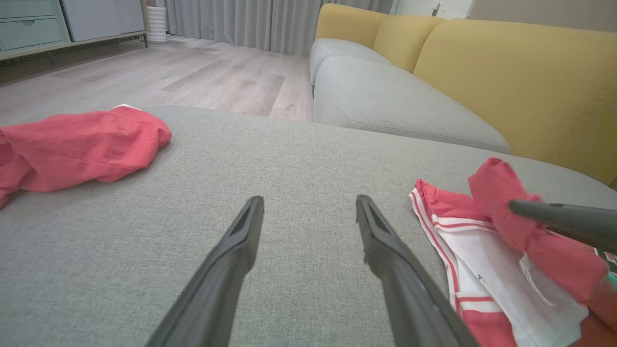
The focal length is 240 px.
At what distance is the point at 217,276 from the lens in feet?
0.213

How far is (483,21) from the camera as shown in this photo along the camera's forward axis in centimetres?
103.0

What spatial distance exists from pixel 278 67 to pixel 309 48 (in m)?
1.144

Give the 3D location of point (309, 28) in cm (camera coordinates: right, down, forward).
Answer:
(1.0, -216.0, 321.5)

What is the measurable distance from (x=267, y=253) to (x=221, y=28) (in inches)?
155.03

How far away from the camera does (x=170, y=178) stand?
259mm

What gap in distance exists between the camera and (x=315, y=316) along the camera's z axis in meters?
0.174

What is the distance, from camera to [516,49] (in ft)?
2.526

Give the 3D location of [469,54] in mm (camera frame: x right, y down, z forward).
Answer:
(707, -571, 1009)

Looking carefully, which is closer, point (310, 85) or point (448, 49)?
point (448, 49)

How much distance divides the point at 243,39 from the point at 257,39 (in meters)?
0.194

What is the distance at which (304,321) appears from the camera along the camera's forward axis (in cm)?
17.0

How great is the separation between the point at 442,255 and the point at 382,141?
0.823 feet

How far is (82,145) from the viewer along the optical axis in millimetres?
221

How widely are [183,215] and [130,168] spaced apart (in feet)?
0.286

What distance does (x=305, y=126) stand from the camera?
0.438 meters

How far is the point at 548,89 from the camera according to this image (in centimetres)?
64.3

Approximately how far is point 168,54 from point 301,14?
182.7cm

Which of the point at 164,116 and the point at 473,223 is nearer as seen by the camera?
the point at 473,223

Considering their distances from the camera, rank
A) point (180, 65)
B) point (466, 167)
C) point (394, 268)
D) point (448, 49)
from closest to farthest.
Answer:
point (394, 268) → point (466, 167) → point (448, 49) → point (180, 65)

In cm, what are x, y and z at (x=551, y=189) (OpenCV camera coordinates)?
(40.8, 0.9, 37.8)

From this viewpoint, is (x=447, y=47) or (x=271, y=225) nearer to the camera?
(x=271, y=225)

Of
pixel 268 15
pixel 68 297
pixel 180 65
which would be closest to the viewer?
pixel 68 297
